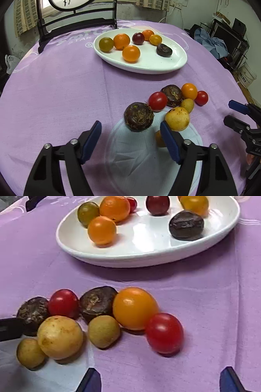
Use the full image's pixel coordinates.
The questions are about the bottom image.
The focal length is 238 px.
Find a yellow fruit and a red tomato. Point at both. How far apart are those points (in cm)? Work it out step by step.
Yellow fruit: pixel (60, 337), depth ≈ 17.2 cm
Red tomato: pixel (164, 332), depth ≈ 17.1 cm
Offset across the image ≈ 8.1 cm
Depth offset = 17.2 - 17.1 = 0.1 cm
Distance = √(offset across the image² + depth offset²) = √(8.1² + 0.1²) = 8.1 cm
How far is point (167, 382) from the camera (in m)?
0.167
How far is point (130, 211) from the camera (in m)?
0.355
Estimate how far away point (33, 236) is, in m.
0.368
